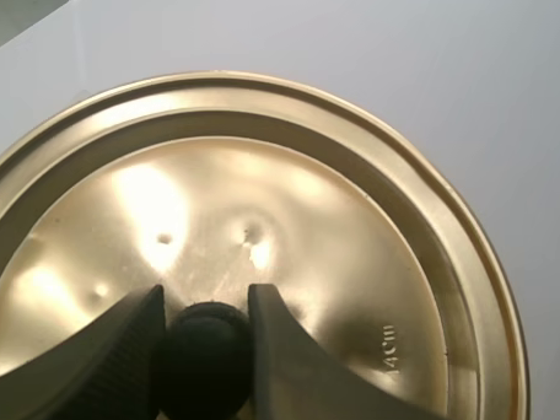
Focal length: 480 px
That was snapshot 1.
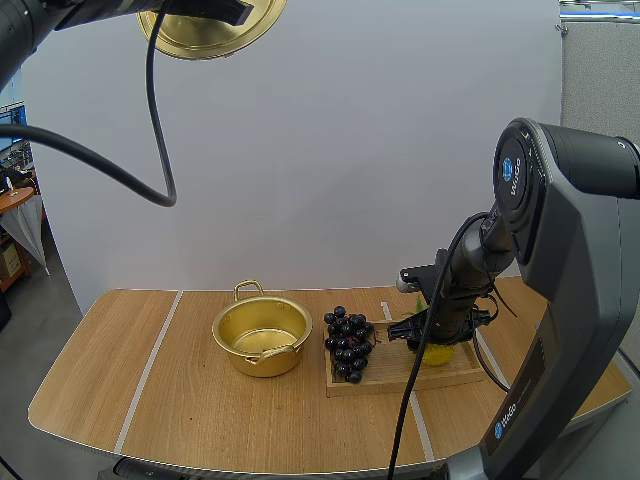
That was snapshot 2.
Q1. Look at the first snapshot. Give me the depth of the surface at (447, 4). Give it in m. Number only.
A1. 0.428

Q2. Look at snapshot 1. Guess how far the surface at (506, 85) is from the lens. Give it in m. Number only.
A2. 0.436

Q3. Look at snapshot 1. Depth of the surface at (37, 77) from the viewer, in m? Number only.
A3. 0.362

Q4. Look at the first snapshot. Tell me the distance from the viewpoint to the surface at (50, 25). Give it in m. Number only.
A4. 0.369

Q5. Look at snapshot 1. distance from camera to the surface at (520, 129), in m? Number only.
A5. 0.439

